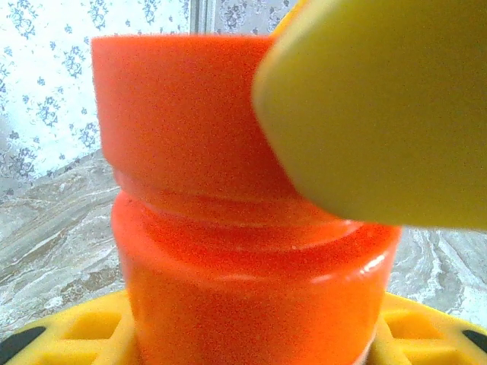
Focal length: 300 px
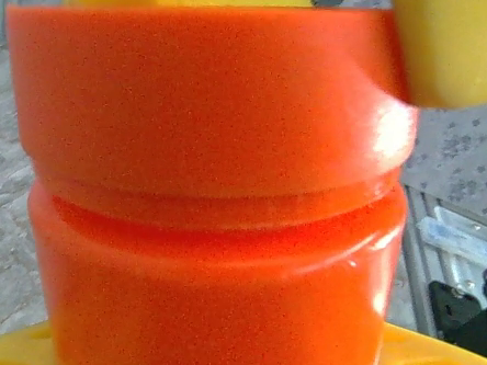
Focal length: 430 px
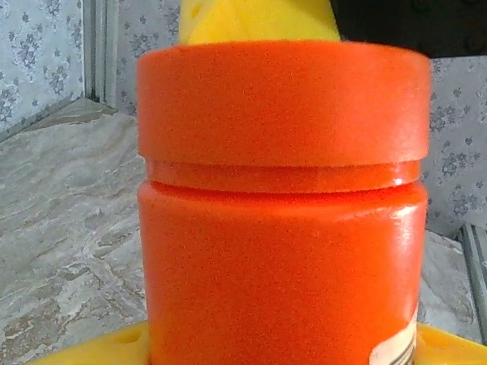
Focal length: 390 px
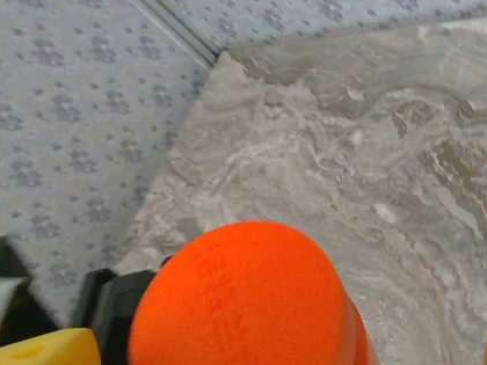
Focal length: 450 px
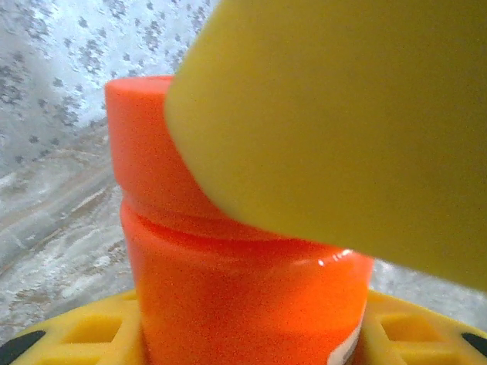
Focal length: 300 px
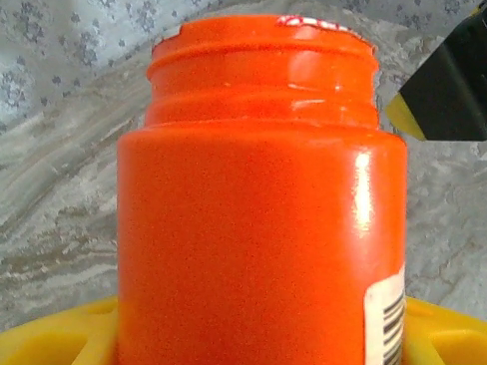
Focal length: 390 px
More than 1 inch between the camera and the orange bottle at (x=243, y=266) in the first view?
Yes

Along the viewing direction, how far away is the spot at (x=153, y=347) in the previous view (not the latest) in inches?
2.4 inches

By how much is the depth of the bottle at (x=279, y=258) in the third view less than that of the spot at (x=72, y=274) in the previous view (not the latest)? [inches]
10.7 inches

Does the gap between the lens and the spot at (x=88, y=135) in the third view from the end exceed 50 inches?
No

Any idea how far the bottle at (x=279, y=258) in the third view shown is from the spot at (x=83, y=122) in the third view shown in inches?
26.5 inches

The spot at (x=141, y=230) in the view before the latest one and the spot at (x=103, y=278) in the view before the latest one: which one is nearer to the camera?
The spot at (x=141, y=230) in the view before the latest one

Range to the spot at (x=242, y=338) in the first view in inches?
1.9 inches

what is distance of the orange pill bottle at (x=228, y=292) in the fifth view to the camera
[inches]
1.8 inches

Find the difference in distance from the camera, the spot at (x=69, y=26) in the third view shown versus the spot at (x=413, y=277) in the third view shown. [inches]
23.5 inches

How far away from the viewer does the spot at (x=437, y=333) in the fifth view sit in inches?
2.4 inches

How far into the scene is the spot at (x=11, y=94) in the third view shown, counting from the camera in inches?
23.4 inches

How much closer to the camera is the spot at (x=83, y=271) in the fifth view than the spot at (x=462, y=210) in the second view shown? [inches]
17.1 inches

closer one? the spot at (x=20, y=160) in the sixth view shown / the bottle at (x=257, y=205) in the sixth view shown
The bottle at (x=257, y=205) in the sixth view shown

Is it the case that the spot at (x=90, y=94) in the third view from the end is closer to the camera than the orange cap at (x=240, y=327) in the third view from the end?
No

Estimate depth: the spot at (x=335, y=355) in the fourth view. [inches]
3.6 inches

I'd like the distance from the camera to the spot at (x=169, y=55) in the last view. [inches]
2.5 inches

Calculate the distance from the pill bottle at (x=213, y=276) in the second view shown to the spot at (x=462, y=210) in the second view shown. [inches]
31.8 inches

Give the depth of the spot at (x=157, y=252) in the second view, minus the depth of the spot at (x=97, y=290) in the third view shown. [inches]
-14.9 inches

